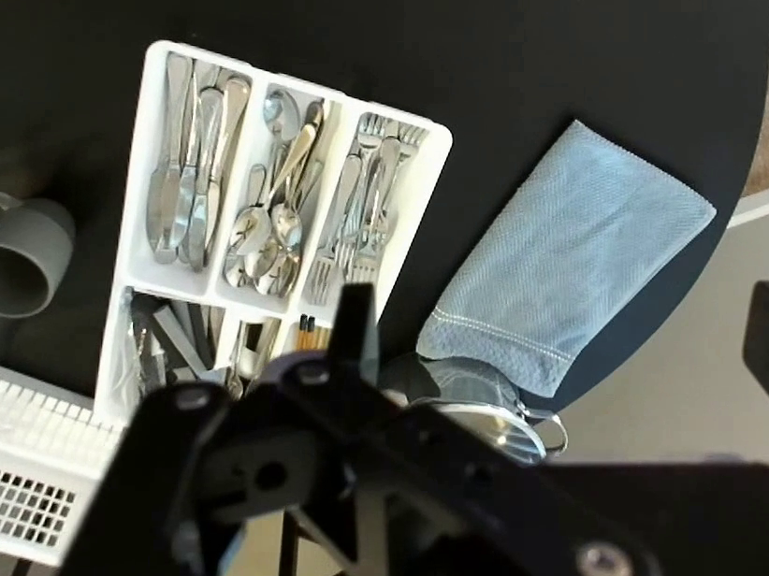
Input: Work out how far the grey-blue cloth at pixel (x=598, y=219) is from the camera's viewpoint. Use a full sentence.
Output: From where the picture was taken, the grey-blue cloth at pixel (x=598, y=219) is about 779 millimeters away.
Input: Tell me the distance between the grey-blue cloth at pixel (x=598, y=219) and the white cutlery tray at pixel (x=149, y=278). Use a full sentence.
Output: Taking depth into account, the grey-blue cloth at pixel (x=598, y=219) and the white cutlery tray at pixel (x=149, y=278) are 501 millimeters apart.
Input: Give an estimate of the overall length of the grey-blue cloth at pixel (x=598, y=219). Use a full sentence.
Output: Physically, the grey-blue cloth at pixel (x=598, y=219) is about 307 millimeters in length.
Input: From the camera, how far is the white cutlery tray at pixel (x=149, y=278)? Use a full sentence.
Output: The z-distance from the camera to the white cutlery tray at pixel (x=149, y=278) is 745 millimeters.
